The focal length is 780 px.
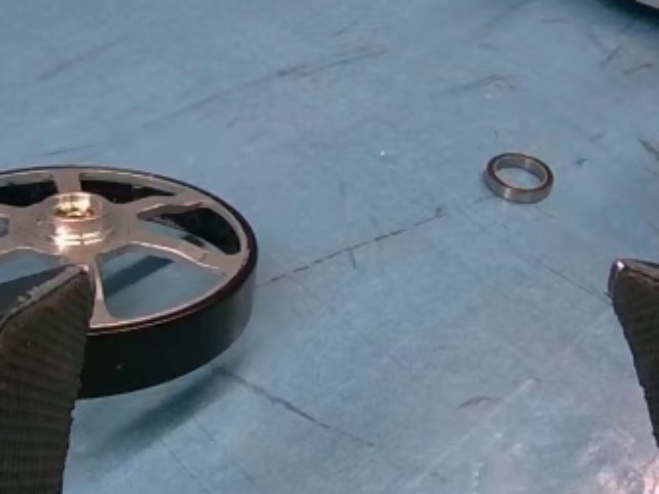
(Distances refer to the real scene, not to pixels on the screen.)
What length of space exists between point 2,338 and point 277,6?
0.27m

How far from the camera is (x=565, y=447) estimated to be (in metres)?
0.17

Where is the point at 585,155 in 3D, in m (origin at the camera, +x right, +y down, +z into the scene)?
(0.083, -0.029, 0.251)

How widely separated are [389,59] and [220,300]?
158 mm

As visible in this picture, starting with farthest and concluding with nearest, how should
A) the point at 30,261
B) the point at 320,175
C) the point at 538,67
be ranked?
the point at 538,67 → the point at 320,175 → the point at 30,261

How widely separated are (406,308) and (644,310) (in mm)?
104

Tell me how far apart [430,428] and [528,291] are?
0.173 ft

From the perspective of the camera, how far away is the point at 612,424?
7.01 inches

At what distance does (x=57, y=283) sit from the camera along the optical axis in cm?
9.5

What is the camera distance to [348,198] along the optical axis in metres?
0.23

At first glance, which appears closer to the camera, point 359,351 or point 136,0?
point 359,351

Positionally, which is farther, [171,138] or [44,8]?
[44,8]

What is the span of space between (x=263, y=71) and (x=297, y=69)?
1.2cm

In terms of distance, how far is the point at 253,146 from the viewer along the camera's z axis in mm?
253

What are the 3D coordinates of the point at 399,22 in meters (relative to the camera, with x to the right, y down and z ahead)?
(0.029, -0.092, 0.316)

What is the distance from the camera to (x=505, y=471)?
0.554ft

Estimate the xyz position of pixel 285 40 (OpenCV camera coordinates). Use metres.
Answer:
(-0.017, -0.082, 0.304)

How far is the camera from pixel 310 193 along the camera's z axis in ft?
0.77

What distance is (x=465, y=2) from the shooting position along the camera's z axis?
32.8cm

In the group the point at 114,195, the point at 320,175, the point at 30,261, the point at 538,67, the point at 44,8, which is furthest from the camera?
the point at 44,8

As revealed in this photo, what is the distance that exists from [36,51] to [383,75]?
0.446 ft

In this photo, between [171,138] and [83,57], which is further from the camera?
[83,57]

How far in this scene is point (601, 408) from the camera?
0.18 meters
